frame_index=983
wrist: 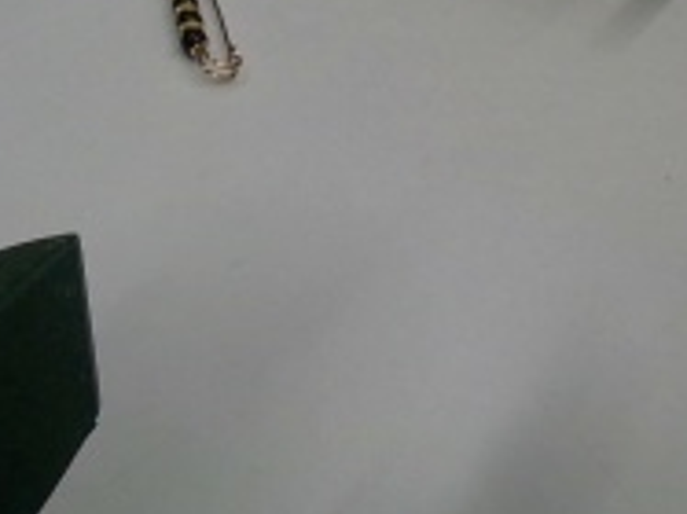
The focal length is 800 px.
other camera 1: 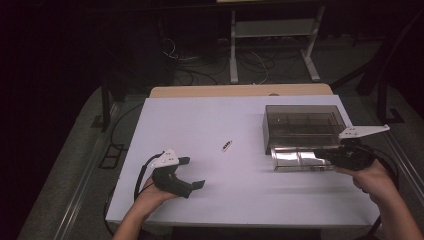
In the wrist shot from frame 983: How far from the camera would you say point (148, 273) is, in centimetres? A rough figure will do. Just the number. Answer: 18
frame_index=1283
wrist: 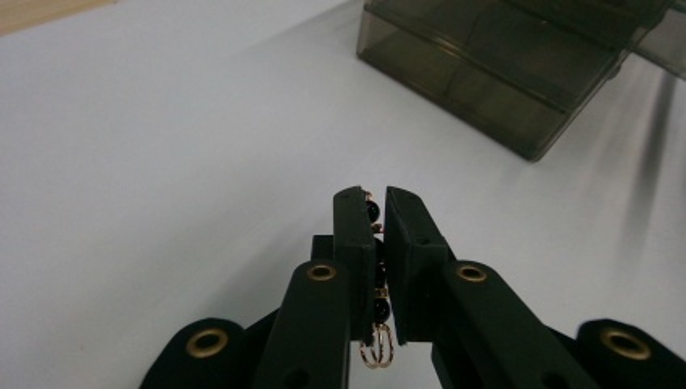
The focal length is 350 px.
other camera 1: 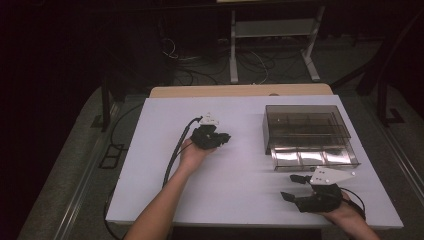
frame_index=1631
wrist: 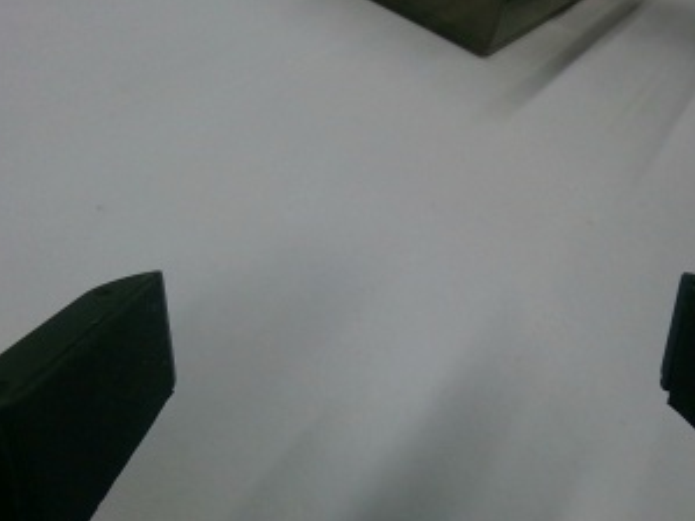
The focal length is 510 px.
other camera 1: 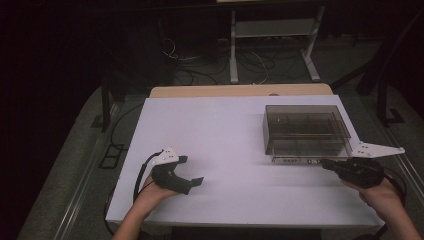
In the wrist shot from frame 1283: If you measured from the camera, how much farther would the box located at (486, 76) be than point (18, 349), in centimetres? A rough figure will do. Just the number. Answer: 7
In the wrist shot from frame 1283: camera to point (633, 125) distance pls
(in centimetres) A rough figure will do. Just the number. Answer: 23
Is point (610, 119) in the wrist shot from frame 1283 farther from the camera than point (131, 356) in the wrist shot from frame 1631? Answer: yes
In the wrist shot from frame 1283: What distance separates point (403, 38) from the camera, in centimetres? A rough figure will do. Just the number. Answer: 21
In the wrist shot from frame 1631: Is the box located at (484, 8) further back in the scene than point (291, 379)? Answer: yes
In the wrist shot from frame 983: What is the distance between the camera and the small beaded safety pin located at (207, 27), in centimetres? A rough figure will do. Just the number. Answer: 24
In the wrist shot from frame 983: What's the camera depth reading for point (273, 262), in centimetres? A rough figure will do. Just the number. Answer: 19
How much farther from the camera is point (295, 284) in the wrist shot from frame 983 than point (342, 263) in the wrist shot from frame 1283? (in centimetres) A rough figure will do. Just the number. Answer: 11
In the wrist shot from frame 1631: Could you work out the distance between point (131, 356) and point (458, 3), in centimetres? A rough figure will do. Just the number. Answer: 28
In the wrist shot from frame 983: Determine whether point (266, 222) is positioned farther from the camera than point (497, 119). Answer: no
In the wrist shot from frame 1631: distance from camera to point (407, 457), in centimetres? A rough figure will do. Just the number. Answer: 14
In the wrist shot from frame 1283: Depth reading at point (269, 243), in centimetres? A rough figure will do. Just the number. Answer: 15
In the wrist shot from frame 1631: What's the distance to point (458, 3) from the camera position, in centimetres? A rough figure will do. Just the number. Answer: 28
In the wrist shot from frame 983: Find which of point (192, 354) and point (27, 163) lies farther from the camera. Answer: point (27, 163)
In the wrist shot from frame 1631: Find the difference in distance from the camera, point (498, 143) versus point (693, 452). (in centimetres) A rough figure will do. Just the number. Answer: 9
